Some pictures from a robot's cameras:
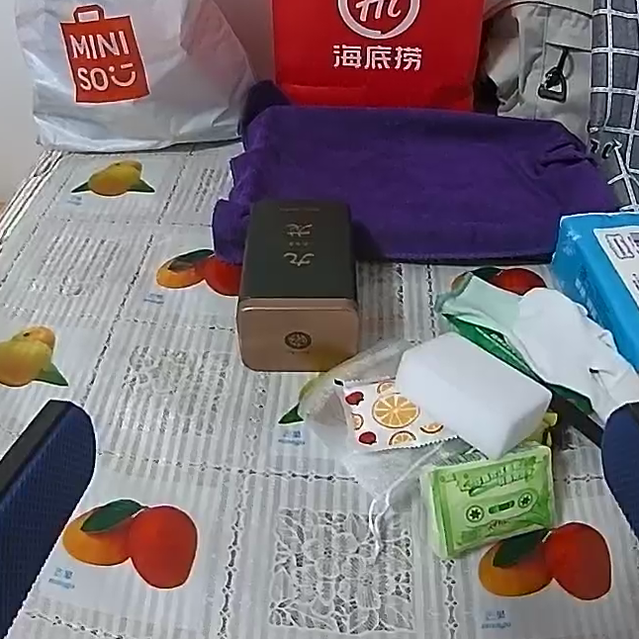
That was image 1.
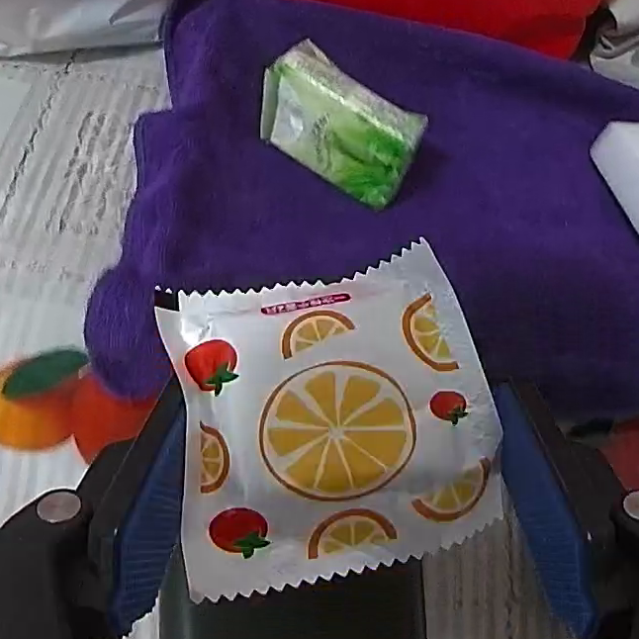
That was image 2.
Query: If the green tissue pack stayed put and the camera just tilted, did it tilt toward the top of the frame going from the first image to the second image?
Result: no
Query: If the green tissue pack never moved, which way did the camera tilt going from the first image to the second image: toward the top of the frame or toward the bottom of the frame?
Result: toward the bottom of the frame
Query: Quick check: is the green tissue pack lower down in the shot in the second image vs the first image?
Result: no
